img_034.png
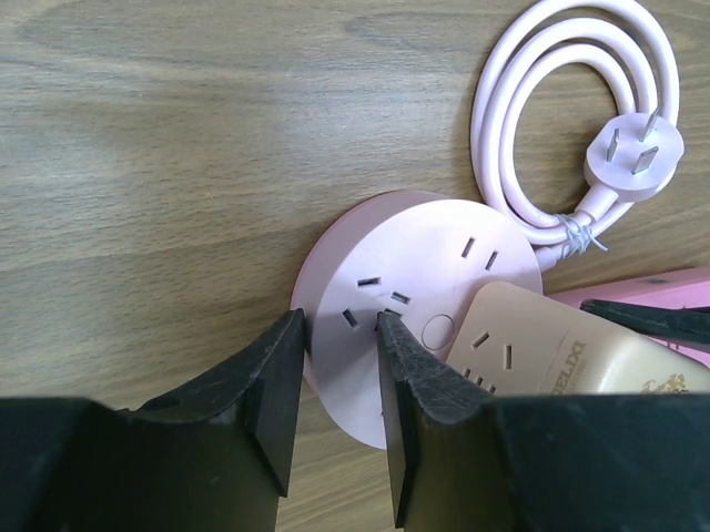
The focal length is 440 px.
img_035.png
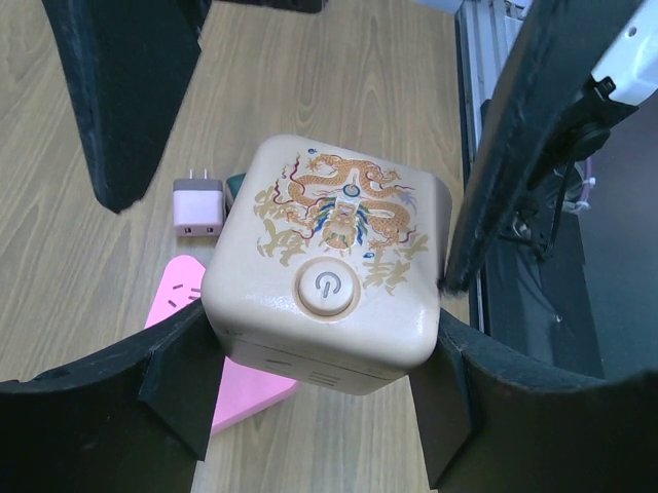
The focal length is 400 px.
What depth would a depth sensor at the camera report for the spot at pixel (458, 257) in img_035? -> 90 mm
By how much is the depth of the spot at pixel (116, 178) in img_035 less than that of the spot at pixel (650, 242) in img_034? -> 136 mm
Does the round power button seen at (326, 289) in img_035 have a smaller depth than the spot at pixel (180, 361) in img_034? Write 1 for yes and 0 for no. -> 1
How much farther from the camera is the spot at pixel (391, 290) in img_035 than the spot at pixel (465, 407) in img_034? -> 24 mm
